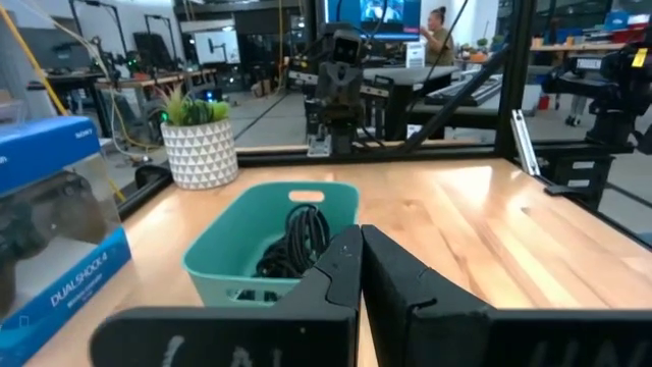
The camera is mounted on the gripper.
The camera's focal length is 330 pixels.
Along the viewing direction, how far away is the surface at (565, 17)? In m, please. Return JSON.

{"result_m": 5.359}

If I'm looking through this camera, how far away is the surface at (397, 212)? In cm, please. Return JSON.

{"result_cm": 52.9}

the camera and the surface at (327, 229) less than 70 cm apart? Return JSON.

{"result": true}

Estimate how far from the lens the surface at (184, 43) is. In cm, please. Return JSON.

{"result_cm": 541.2}

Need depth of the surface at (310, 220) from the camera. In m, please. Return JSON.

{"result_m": 0.376}

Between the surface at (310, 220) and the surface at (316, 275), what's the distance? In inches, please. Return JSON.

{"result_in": 12.0}

